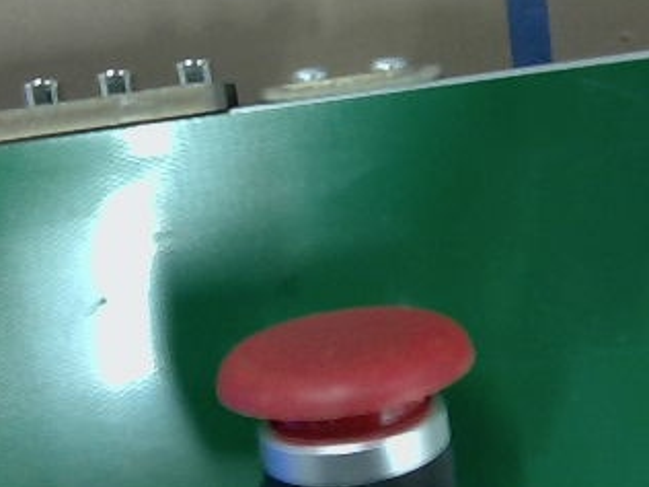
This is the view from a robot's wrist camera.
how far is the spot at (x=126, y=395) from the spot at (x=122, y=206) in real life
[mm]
36

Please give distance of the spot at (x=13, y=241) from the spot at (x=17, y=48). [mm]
80

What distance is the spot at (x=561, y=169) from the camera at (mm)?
173

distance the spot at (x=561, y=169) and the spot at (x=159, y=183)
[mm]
74

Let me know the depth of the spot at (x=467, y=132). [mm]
172

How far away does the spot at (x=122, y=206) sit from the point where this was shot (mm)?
175

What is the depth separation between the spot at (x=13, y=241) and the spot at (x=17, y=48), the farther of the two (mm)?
61

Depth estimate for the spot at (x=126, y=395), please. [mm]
181

